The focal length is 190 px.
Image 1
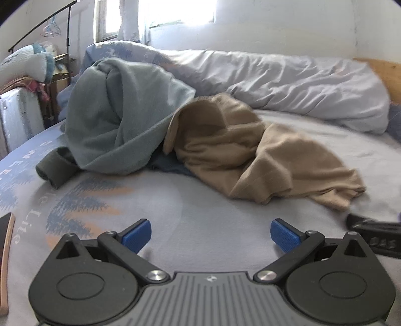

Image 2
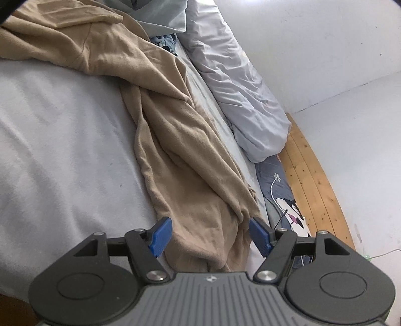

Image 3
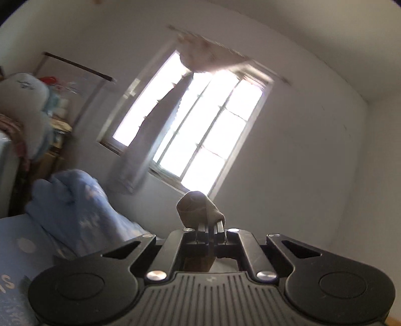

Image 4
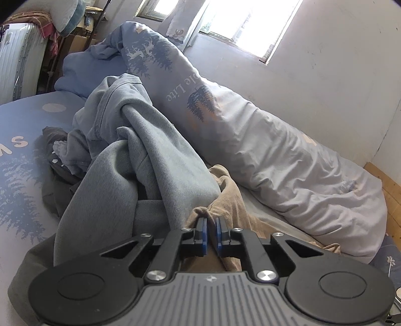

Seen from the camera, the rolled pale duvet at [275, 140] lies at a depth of sixty-seven centimetres.
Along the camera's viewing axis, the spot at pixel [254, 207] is fifty-one centimetres out.
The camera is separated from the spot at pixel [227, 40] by ninety-six centimetres.
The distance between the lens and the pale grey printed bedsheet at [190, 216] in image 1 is eighteen centimetres.
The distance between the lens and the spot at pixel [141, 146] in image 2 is nineteen centimetres.
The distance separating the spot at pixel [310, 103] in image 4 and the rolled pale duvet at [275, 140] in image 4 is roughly sixty-two centimetres.
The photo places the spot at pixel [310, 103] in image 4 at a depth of one hundred two centimetres.
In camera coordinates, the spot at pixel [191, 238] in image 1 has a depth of sixteen centimetres.
